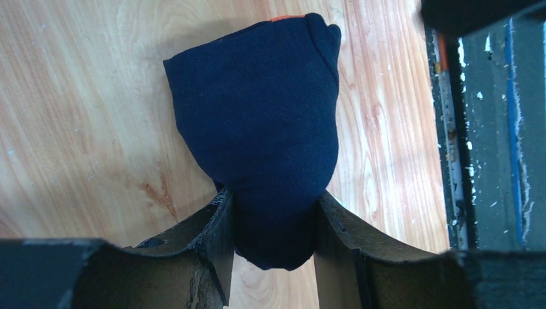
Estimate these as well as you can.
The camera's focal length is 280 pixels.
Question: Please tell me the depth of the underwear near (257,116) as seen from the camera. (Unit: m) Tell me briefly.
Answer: Along the camera's viewing axis, the underwear near (257,116) is 0.105 metres out.

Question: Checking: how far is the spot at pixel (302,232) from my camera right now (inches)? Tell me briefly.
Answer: From the lens, the spot at pixel (302,232) is about 4.8 inches away.

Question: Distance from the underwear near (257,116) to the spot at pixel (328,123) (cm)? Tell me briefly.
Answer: The Euclidean distance from the spot at pixel (328,123) to the underwear near (257,116) measures 2.9 centimetres.

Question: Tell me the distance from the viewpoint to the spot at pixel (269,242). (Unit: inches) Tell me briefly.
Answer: The range from the camera to the spot at pixel (269,242) is 4.8 inches.

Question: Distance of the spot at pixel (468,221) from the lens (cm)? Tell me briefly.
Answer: The camera sees the spot at pixel (468,221) at a depth of 26.0 centimetres.

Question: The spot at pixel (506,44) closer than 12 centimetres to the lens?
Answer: No

